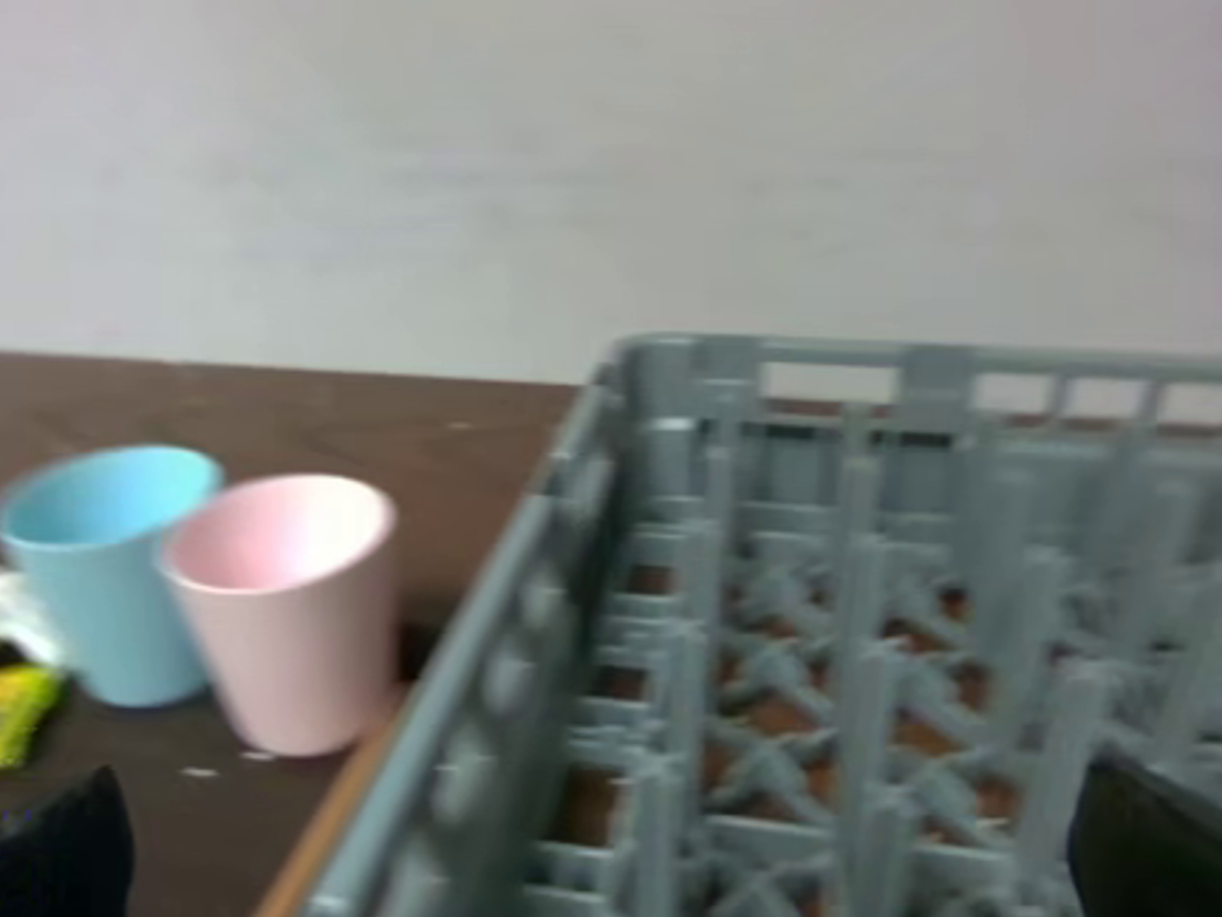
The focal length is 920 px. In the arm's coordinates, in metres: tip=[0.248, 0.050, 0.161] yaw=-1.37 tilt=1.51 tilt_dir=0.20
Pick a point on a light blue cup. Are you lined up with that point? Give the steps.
Light blue cup: pixel (83, 519)
Spot straight below the gripper: below the image
Gap right in the image: about -0.210 m
Gap up in the image: about 0.245 m
Image right, in the arm's axes = (cos(yaw), sin(yaw)) = (cos(-1.37), sin(-1.37)) = (0.199, -0.980)
Image up, in the arm's axes = (-sin(yaw), cos(yaw)) = (0.980, 0.199)
Move = gap right * image right + gap up * image up = -0.210 * (0.199, -0.980) + 0.245 * (0.980, 0.199) = (0.198, 0.255) m
New position = tip + move = (0.248, 0.050) + (0.198, 0.255) = (0.446, 0.305) m
Distance to move = sqrt(0.198^2 + 0.255^2) = 0.323 m
Lined up (within 0.02 m)? 0.323 >= 0.02, so no
